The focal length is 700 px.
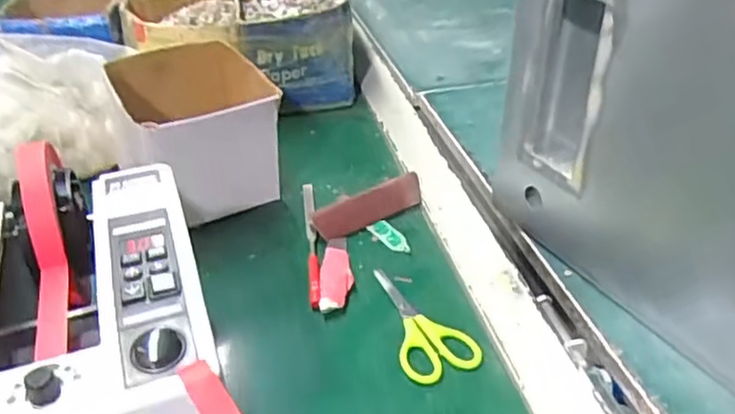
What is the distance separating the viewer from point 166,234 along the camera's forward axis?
0.416m

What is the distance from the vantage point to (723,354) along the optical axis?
0.492 meters

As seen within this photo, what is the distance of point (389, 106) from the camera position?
87.0 centimetres

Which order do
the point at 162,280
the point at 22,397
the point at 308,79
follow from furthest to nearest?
the point at 308,79 → the point at 162,280 → the point at 22,397

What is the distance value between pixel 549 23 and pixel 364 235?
244 mm

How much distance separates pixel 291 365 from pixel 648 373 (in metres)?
0.264

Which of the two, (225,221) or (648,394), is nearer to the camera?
(648,394)

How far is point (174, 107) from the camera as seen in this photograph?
0.716 m

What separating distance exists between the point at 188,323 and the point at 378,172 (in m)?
0.409

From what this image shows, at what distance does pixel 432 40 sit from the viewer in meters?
1.059

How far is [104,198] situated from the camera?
0.461 m

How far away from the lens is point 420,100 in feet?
2.959

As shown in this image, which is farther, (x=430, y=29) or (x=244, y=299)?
(x=430, y=29)

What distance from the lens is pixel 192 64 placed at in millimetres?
699

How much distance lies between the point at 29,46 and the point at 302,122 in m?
0.302

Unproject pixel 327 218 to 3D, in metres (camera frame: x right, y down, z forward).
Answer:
(-0.037, 0.010, 0.641)

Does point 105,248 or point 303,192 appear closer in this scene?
point 105,248

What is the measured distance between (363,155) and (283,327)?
0.310 meters

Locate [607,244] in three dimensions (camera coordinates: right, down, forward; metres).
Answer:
(0.208, 0.033, 0.605)

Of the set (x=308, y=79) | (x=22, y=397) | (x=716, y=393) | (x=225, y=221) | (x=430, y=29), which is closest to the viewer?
(x=22, y=397)

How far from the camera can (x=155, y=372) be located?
0.334 metres

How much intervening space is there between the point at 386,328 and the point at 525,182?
198 millimetres

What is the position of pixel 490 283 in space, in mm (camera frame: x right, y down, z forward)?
(104, 65, 592)
